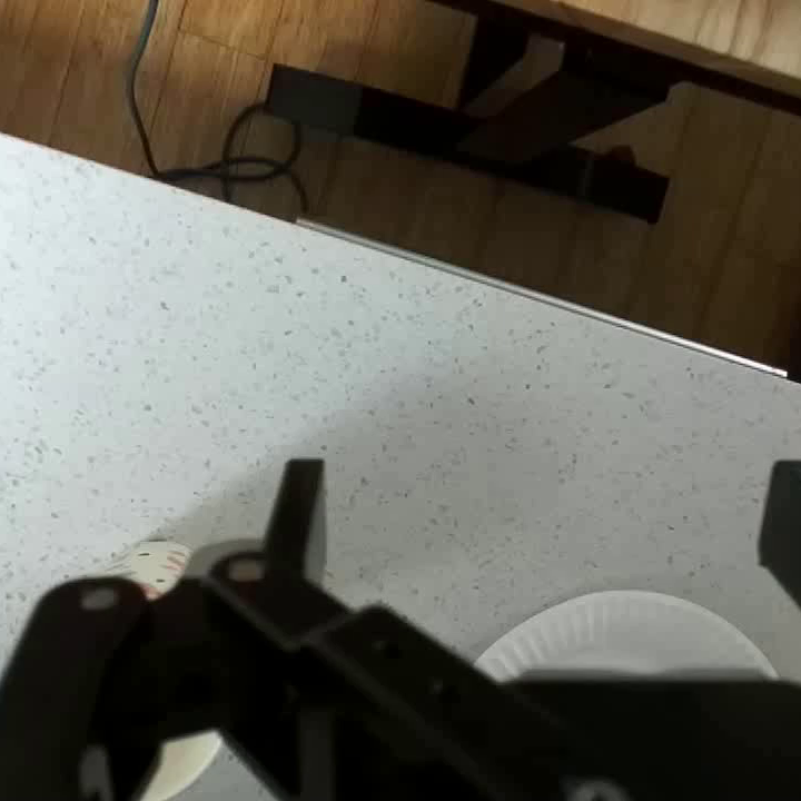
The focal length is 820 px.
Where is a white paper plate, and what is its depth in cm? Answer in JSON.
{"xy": [634, 632], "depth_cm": 44.5}
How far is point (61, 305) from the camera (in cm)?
38.6
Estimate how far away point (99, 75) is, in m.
1.184
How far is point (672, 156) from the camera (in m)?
1.340
